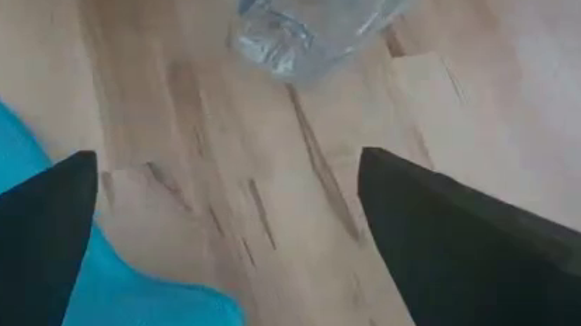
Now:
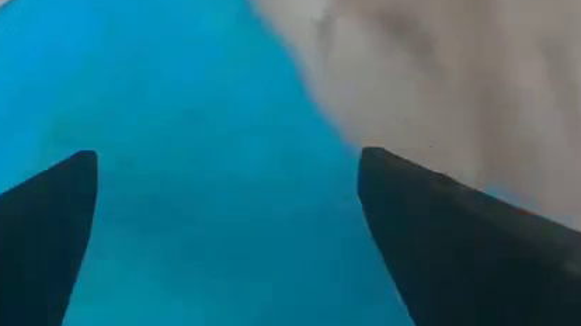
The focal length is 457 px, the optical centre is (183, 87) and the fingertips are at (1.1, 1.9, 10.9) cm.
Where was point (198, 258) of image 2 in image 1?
out of view
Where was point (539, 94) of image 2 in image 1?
[248, 218]
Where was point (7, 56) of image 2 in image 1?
out of view
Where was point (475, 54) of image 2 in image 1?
[206, 191]
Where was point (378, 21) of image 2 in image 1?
[141, 171]
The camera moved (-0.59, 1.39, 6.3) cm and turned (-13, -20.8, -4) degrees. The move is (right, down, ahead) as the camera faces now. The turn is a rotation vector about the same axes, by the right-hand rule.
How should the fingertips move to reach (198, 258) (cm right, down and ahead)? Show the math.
Match in image 1: out of view, so can't triangulate
Depth by eye ≈ 14.9 cm
Right of the camera = (x - centre x) · depth / focal length = (198 - 183) · 14.9 / 457 = 0.5 cm
Down from the camera = (y - centre y) · depth / focal length = (258 - 87) · 14.9 / 457 = 5.6 cm
Offset = (right, down, depth) - fingertips = (0.5, 5.6, 14.9) - (1.1, 1.9, 10.9) = (-0.6, 3.7, 4.0) cm
Would the fingertips close on that exact spot? no
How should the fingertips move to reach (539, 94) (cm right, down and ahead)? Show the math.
Match in image 1: (248, 218)
Lens distortion: small
Without the rotation = (248, 218) rotated by (13, 20.8, 4) degrees = (422, 130)
Parallax in x = 422 - 539 = -117 px
Pixels from centre = 422 - 183 = 239 px
Depth = (focal length · move right - pixels from centre · move ahead) / parallax = (457 · (-0.59) - 239 · 6.3) / (-117) = (-269.63 - 1505.7) / (-117) = -1775.33 / (-117) = 15.2 cm
Right of the camera ≈ 12.0 cm
Down from the camera ≈ 0.2 cm
Offset = (right, down, depth) - fingertips = (12.0, 0.2, 15.2) - (1.1, 1.9, 10.9) = (10.9, -1.7, 4.3) cm
Would the fingertips close on that exact spot? no
